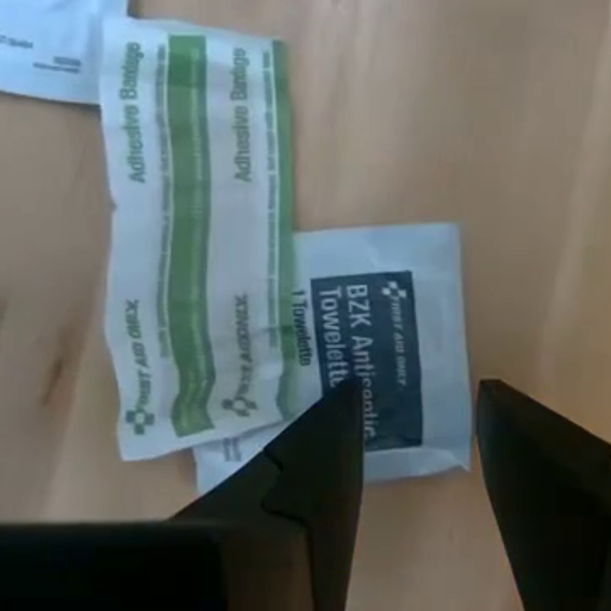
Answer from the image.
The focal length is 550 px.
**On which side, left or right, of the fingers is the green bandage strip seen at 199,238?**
Left.

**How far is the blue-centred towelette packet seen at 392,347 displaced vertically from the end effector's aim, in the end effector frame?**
0.9 cm up.

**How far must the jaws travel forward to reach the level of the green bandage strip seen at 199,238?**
0.8 cm.

